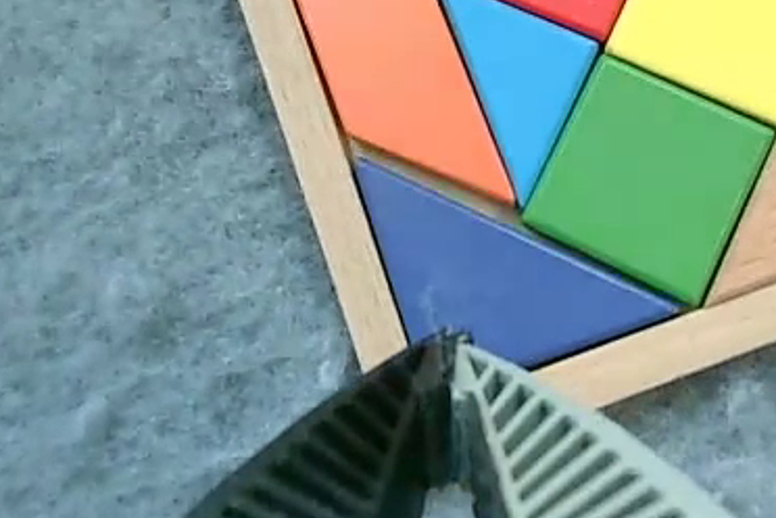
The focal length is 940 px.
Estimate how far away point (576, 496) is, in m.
0.096
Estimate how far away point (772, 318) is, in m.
0.167
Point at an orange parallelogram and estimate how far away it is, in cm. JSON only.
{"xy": [391, 59], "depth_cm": 18.0}
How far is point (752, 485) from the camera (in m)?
0.171
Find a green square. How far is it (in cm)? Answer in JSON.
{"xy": [651, 170], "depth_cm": 17.1}
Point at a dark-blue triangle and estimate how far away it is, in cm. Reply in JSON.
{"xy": [495, 274], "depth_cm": 17.3}
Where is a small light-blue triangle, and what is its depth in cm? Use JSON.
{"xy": [526, 78], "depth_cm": 17.7}
